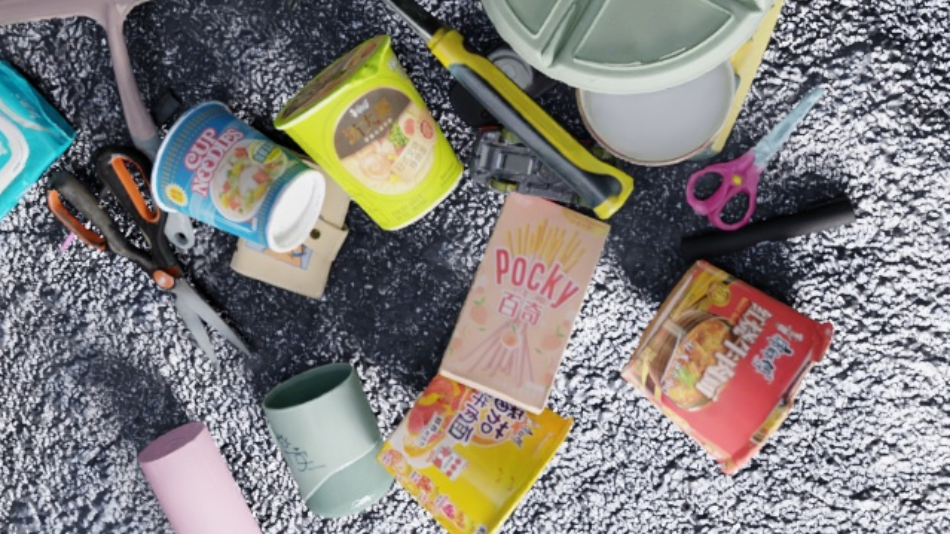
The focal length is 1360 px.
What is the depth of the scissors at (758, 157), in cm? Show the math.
Edges: (685, 191), (824, 91)
Real size across the line of sight ≈ 13.0 cm
Size in the image = sqrt((824 - 685)^2 + (191 - 91)^2) = 171 px
Depth = focal length * real size / size in the image = 1360 * 13.0 / 171 = 103.4 cm
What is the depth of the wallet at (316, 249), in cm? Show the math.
Edges: (330, 178), (286, 290)
Real size across the line of sight ≈ 9.9 cm
Size in the image = sqrt((330 - 286)^2 + (290 - 178)^2) = 120 px
Depth = focal length * real size / size in the image = 1360 * 9.9 / 120 = 112.2 cm
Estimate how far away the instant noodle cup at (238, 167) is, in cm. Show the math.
Edges: (163, 141), (320, 214)
Real size across the line of sight ≈ 13.6 cm
Size in the image = sqrt((320 - 163)^2 + (214 - 141)^2) = 173 px
Depth = focal length * real size / size in the image = 1360 * 13.6 / 173 = 106.9 cm
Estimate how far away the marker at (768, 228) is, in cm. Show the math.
Edges: (680, 251), (854, 208)
Real size across the line of sight ≈ 13.8 cm
Size in the image = sqrt((854 - 680)^2 + (251 - 208)^2) = 179 px
Depth = focal length * real size / size in the image = 1360 * 13.8 / 179 = 104.8 cm
